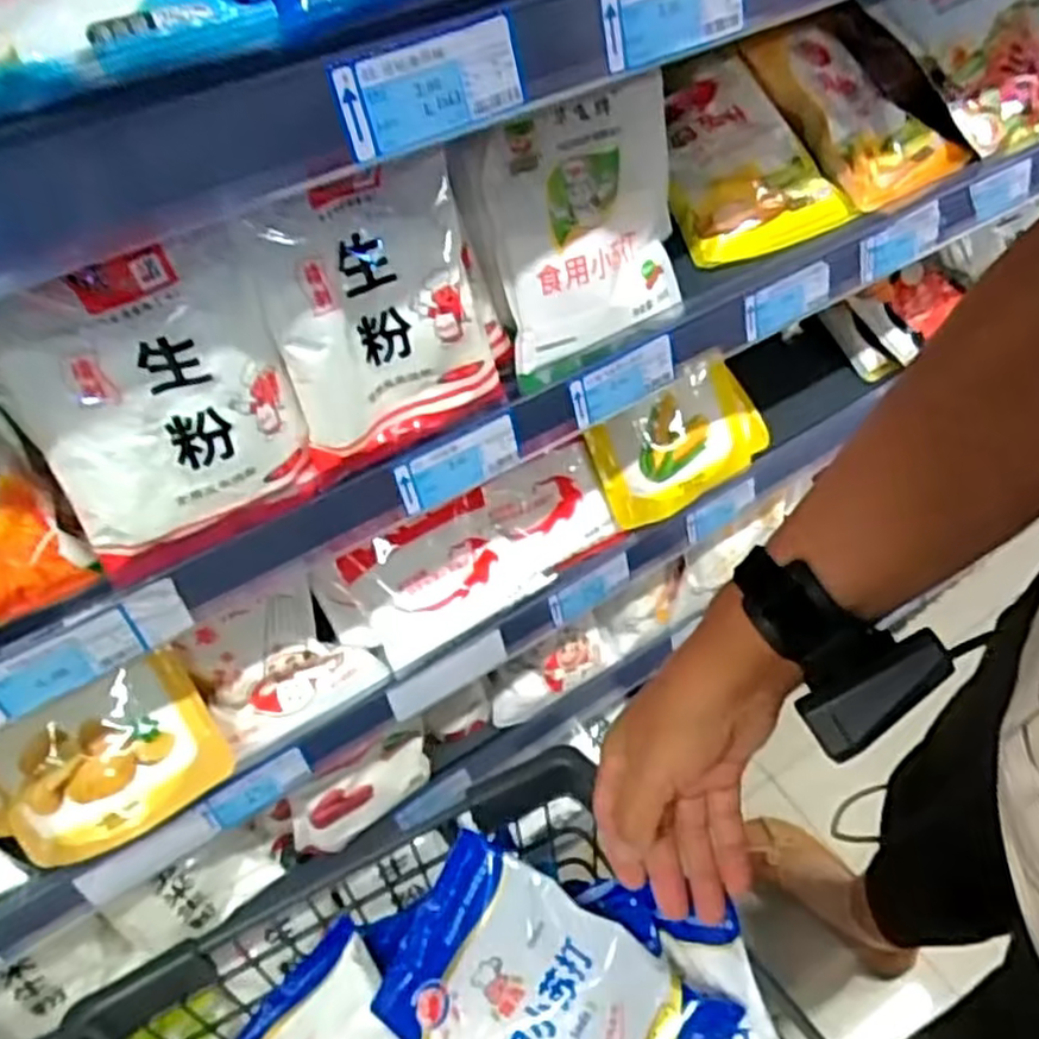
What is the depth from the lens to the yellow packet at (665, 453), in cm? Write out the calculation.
Edges: (602, 489), (749, 397)
Physical span across the line of sight ≈ 15.4 cm
Span in the image = √((749 − 602)² + (489 − 397)²) = 173 px
Focal length ≈ 850 px
Distance = focal length × physical span / span in the image = 850 × 15.4 / 173 = 75.7 cm
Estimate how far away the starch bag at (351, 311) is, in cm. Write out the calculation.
Edges: (330, 181), (421, 439)
Physical span across the line of sight ≈ 14.8 cm
Span in the image = √((421 − 330)² + (439 − 181)²) = 274 px
Distance = focal length × physical span / span in the image = 850 × 14.8 / 274 = 45.9 cm
